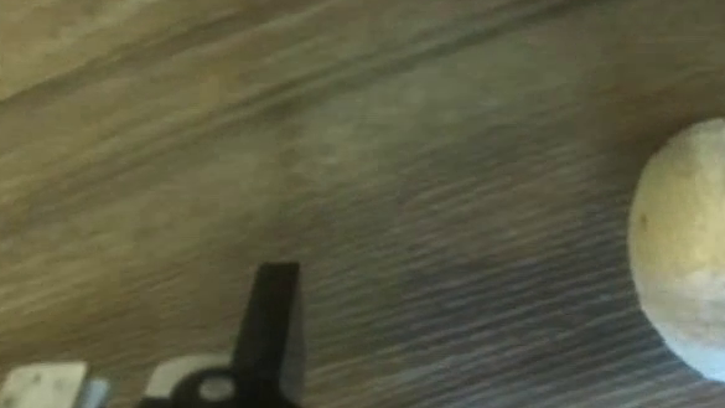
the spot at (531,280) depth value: 19.2 cm
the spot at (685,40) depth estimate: 16.0 cm
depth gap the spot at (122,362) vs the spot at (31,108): 3.7 cm
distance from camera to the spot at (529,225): 18.3 cm
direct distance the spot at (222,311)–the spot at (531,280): 6.6 cm
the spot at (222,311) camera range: 19.5 cm
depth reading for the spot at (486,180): 17.7 cm
